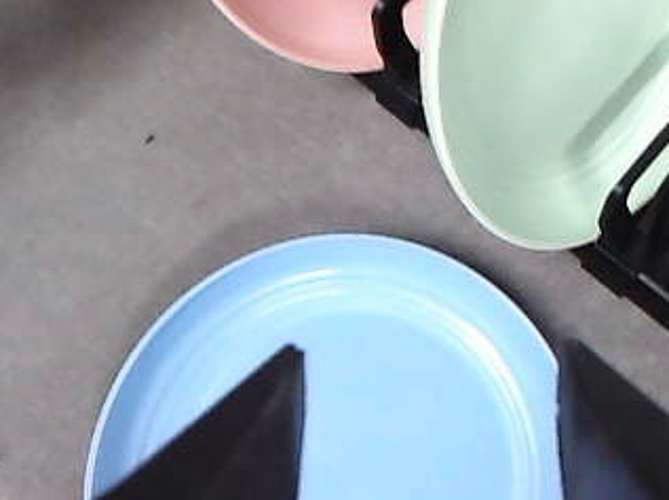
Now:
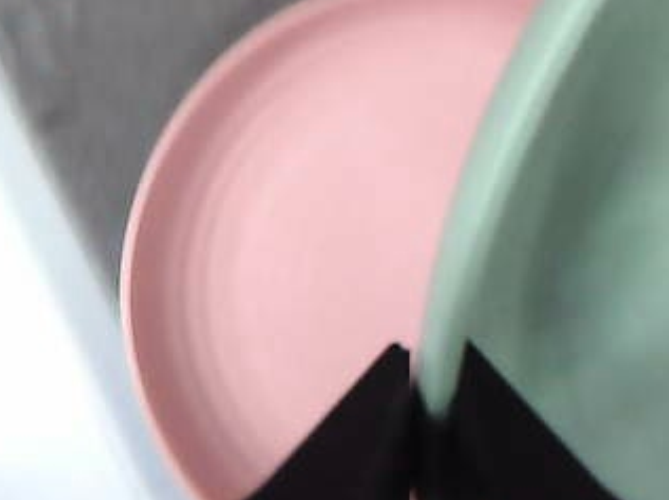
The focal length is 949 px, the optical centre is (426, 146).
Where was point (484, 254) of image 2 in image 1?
moved
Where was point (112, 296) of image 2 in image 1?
out of view
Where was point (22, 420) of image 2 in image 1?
out of view
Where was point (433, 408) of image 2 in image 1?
on the gripper
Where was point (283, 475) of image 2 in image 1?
on the gripper
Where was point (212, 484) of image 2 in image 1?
out of view
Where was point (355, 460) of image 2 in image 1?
on the gripper
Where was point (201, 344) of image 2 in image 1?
out of view
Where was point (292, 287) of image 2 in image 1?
out of view
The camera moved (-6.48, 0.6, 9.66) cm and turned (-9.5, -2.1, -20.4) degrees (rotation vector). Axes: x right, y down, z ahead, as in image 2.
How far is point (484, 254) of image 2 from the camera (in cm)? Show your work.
Match in image 1: it moved, so can't triangulate
Estimated depth ≈ 9.3 cm
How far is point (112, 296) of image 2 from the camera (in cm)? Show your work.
Match in image 1: out of view, so can't triangulate
Estimated depth ≈ 31.4 cm
